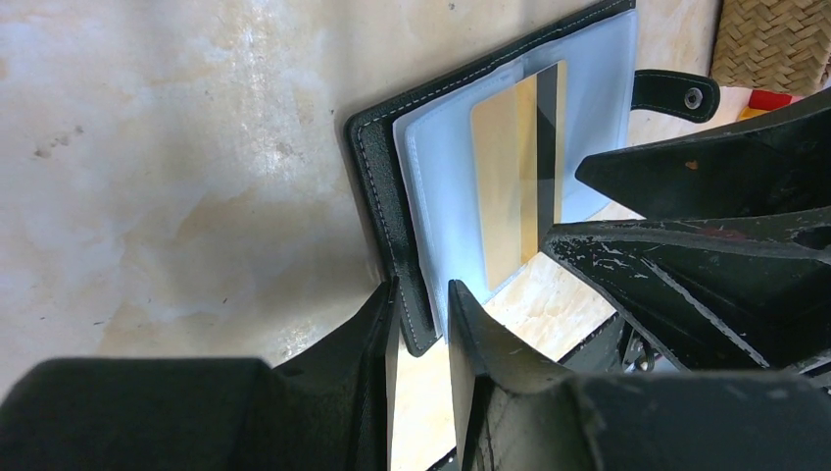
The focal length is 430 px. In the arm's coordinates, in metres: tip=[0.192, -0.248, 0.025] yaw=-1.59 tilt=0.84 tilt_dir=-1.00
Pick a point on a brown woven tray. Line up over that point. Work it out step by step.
Brown woven tray: pixel (771, 53)
Spot straight below the gripper: (412, 284)
Error right in the image ≈ 0.273 m
Error up in the image ≈ 0.072 m
Image right, in the arm's axes = (cos(yaw), sin(yaw)) = (cos(-1.59), sin(-1.59)) = (-0.019, -1.000)
Image up, in the arm's axes = (-sin(yaw), cos(yaw)) = (1.000, -0.019)
Move = error right × image right + error up × image up = 0.273 × (-0.019, -1.000) + 0.072 × (1.000, -0.019) = (0.067, -0.274) m
Target = tip + move = (0.192, -0.248) + (0.067, -0.274) = (0.259, -0.522) m
Distance to move = √(0.067² + (-0.274)²) = 0.282 m
Already lined up (within 0.02 m)? 0.282 ≥ 0.02, so no
